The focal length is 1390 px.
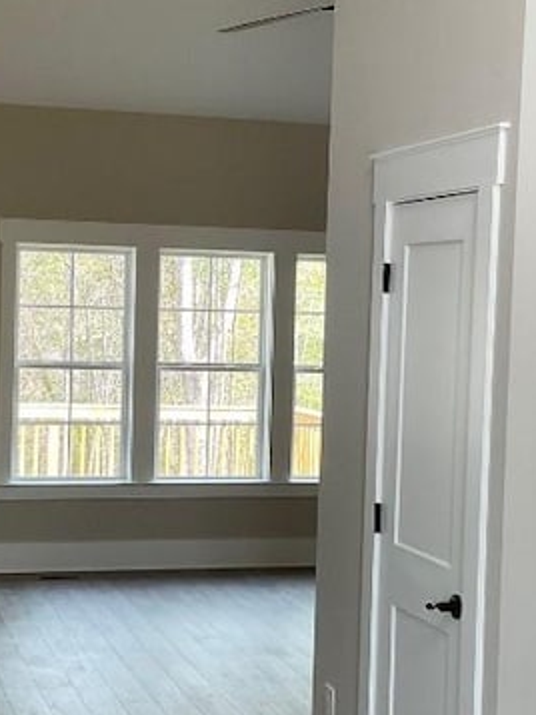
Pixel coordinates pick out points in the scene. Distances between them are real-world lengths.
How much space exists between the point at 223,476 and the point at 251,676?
2.77 metres

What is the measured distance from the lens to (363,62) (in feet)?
14.1

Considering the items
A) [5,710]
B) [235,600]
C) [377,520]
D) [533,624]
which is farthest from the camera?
[235,600]

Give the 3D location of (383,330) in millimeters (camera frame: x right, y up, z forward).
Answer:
(338, 80, 4148)

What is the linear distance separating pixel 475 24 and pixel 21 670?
3874mm

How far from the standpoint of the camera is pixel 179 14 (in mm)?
7531

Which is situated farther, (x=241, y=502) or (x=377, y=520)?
(x=241, y=502)

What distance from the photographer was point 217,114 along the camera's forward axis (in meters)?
8.76

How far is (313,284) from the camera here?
9.14m

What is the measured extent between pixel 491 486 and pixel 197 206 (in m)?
5.57

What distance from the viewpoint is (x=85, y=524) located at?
8648mm

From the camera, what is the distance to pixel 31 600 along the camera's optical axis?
25.4ft

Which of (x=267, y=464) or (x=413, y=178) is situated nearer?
(x=413, y=178)

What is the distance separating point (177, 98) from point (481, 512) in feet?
18.0

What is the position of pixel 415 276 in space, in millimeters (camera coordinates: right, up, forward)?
(414, 229, 3970)

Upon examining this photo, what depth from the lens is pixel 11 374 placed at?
27.8 feet

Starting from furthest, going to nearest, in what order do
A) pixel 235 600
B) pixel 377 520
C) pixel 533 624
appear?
pixel 235 600
pixel 377 520
pixel 533 624

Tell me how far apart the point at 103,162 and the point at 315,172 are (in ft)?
4.62

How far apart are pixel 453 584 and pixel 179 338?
5363 millimetres

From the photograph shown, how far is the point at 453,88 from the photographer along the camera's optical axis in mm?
3705

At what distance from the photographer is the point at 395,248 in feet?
13.5

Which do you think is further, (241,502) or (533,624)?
(241,502)

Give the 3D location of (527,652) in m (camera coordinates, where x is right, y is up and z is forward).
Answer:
(0.62, -0.71, 3.39)
